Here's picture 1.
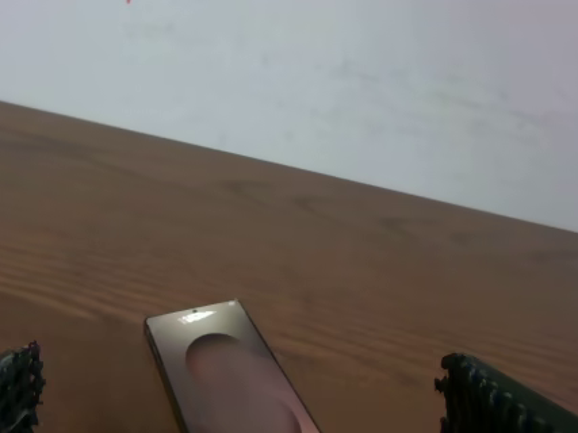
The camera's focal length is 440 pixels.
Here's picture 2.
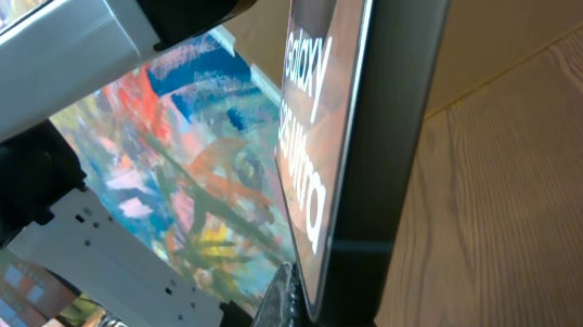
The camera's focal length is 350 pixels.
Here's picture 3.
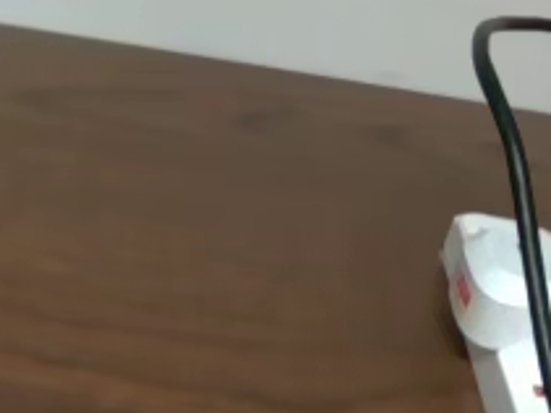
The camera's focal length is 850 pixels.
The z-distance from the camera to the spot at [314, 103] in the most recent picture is 22.5 inches.
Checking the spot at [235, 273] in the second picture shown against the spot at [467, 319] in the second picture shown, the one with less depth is the spot at [467, 319] in the second picture shown.
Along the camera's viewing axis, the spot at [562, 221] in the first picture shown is 26.9 inches out.
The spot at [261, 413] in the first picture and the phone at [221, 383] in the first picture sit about 1.2 inches from each other.
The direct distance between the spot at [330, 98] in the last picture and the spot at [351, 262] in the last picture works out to 7.6 inches.
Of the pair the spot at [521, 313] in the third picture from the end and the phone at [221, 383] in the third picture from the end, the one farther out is the spot at [521, 313] in the third picture from the end.
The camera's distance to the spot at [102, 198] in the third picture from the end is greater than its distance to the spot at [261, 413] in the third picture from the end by 6.5 inches.
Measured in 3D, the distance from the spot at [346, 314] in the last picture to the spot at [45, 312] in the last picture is 5.2 inches.
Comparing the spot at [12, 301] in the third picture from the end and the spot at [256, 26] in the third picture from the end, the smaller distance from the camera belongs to the spot at [12, 301] in the third picture from the end.
